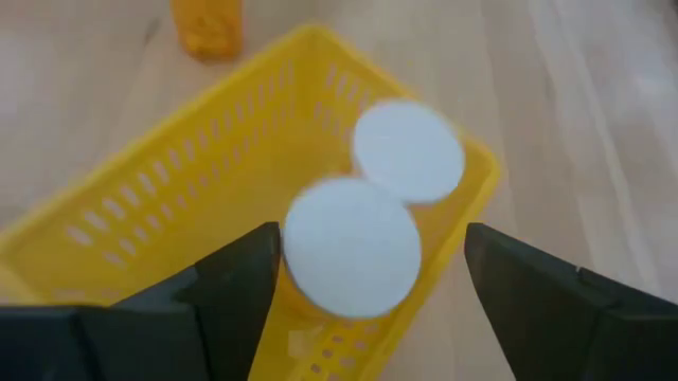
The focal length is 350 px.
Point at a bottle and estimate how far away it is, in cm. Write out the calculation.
Location: (208, 19)
Opposite edges: (177, 30), (242, 30)
Size in the image = 242 - 177 = 65 px
Actual size ≈ 3.6 cm
Depth = focal length × actual size / size in the image = 350 × 3.6 / 65 = 19.4 cm
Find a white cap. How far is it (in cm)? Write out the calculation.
Location: (352, 245)
Opposite edges: (351, 178), (351, 318)
Size in the image = 318 - 178 = 140 px
Actual size ≈ 4.5 cm
Depth = focal length × actual size / size in the image = 350 × 4.5 / 140 = 11.2 cm
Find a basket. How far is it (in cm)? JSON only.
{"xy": [208, 179], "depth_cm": 16.2}
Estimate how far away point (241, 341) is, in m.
0.08
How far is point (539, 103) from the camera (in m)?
0.26
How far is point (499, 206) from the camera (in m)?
0.21
